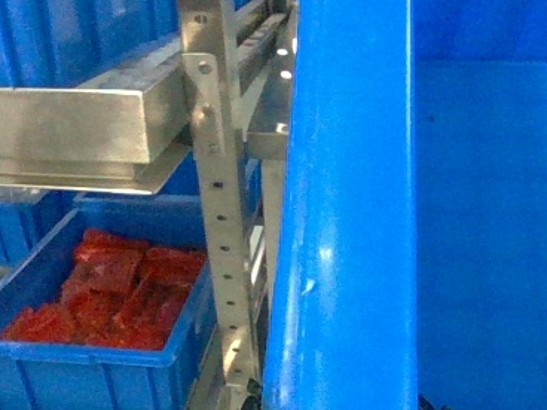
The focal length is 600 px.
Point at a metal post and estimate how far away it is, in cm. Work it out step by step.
Pixel: (207, 97)
Endpoints: (194, 153), (242, 150)
Size in pixels = √((242 − 194)² + (153 − 150)²) = 48 px
Physical size ≈ 5.7 cm
Distance = focal length × physical size ÷ size in pixels = 600 × 5.7 ÷ 48 = 71.2 cm
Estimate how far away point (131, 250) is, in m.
1.143
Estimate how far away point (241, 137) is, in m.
0.728
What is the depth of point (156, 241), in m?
1.181
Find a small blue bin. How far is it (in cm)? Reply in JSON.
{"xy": [82, 386], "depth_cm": 85.6}
